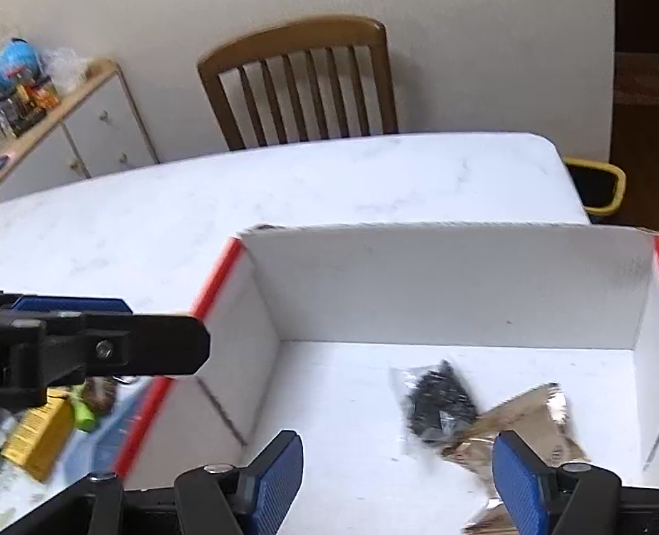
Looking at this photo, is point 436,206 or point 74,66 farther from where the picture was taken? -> Point 74,66
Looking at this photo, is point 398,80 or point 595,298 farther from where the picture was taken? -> Point 398,80
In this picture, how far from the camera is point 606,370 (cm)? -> Approximately 33.1cm
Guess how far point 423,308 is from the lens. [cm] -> Approximately 36.9cm
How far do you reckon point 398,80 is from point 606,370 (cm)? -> Approximately 111.0cm
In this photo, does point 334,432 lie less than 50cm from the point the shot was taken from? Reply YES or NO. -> YES
